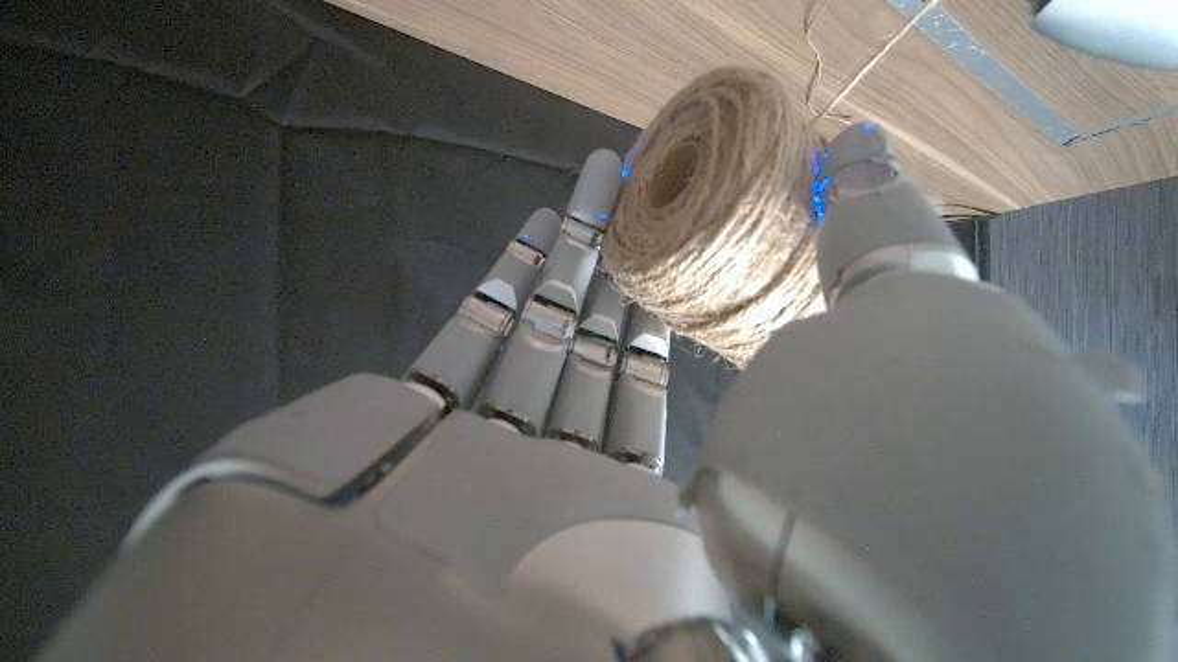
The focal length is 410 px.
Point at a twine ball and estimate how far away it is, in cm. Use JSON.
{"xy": [709, 254], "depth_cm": 9.9}
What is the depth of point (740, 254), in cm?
9.8
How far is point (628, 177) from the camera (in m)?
0.13
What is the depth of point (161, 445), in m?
0.33
